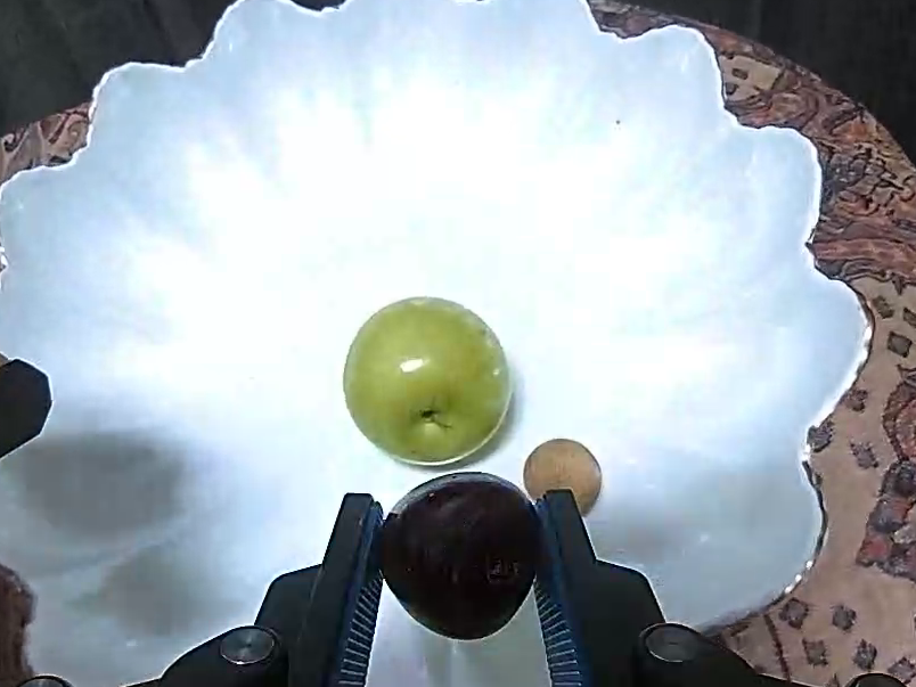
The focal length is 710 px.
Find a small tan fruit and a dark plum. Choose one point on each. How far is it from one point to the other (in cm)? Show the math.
Small tan fruit: pixel (563, 464), depth ≈ 19.4 cm
Dark plum: pixel (460, 555), depth ≈ 10.5 cm
Offset in the image plane ≈ 3.0 cm
Depth offset = 19.4 - 10.5 = 8.9 cm
Distance = √(offset in the image plane² + depth offset²) = √(3.0² + 8.9²) = 9.4 cm
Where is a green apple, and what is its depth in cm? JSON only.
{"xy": [428, 378], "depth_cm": 18.6}
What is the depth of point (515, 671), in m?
0.17
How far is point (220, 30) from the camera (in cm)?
25.8
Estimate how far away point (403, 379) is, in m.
0.19
